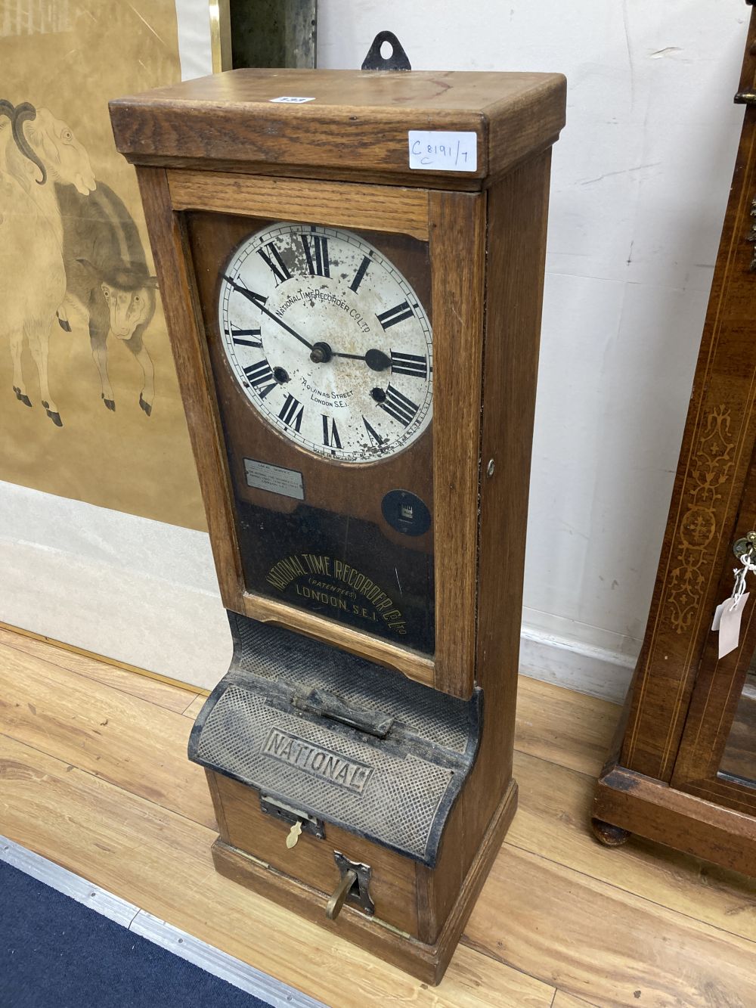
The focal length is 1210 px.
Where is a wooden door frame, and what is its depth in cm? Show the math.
Location: (452, 387)
Opposite edges: (274, 178), (452, 693)
Span in pixels = √((452 - 274)² + (693 - 178)²) = 545 px
True span ≈ 50.0 cm
Depth = focal length · true span / span in pixels = 1210 · 50.0 / 545 = 111.0 cm
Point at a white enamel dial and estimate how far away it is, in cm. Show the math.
Location: (328, 341)
Opposite edges: (255, 234), (401, 450)
Span in pixels = √((401 - 255)² + (450 - 234)²) = 261 px
True span ≈ 24.1 cm
Depth = focal length · true span / span in pixels = 1210 · 24.1 / 261 = 111.7 cm
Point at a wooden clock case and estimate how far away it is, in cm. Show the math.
Location: (463, 438)
Opposite edges: (343, 70), (428, 981)
Span in pixels = √((428 - 343)² + (981 - 70)²) = 915 px
True span ≈ 84.0 cm
Depth = focal length · true span / span in pixels = 1210 · 84.0 / 915 = 111.1 cm
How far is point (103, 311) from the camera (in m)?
1.544
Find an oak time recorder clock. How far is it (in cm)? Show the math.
Location: (357, 465)
Opposite edges: (343, 76), (378, 952)
Span in pixels = √((378 - 343)² + (952 - 76)²) = 877 px
True span ≈ 85.7 cm
Depth = focal length · true span / span in pixels = 1210 · 85.7 / 877 = 118.2 cm
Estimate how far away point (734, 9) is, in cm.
126.1
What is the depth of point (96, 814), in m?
1.644
